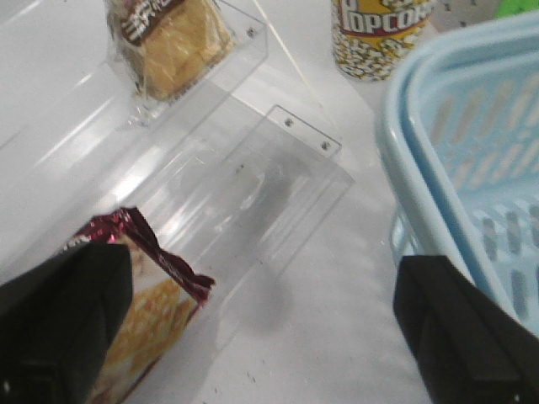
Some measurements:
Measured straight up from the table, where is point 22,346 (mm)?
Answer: 286 mm
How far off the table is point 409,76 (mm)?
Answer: 189 mm
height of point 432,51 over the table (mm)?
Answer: 188 mm
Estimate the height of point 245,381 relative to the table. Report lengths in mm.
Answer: 0 mm
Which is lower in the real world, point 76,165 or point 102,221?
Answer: Point 76,165
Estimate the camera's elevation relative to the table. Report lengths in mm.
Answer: 357 mm
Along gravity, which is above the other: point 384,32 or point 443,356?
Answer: Point 443,356
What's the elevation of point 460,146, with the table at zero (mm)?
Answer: 100 mm
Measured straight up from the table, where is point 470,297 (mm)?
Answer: 265 mm
